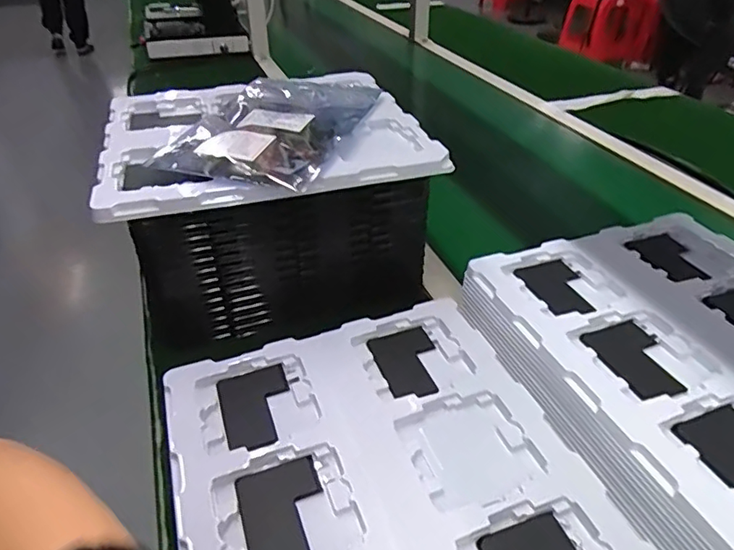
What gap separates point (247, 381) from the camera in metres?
0.470

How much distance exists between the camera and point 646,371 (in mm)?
434

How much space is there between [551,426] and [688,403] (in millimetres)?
98

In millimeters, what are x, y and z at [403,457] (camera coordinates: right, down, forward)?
(26, 133, 405)

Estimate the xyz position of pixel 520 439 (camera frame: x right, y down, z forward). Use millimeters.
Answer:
(114, 123, 417)

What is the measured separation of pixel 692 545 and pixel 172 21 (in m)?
1.248

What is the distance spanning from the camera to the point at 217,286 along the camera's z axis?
0.516 m

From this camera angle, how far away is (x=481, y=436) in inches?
16.64

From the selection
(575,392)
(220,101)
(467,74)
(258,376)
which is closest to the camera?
(575,392)

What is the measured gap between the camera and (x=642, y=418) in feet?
1.291

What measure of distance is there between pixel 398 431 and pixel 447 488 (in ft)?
0.182

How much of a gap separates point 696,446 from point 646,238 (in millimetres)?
269

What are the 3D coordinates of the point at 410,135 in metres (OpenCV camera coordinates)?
(0.044, -0.142, 0.548)

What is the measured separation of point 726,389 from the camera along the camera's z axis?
0.414 meters

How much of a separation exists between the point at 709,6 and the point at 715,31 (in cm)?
5.0

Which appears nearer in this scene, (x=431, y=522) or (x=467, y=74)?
(x=431, y=522)

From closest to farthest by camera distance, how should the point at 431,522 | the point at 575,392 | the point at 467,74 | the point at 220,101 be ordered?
1. the point at 431,522
2. the point at 575,392
3. the point at 220,101
4. the point at 467,74

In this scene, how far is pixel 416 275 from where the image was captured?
1.921ft

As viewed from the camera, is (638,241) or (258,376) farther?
(638,241)

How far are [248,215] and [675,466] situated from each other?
1.198 ft

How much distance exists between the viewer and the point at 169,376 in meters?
0.459

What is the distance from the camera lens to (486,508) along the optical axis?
1.227 feet

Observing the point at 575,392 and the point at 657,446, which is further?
the point at 575,392
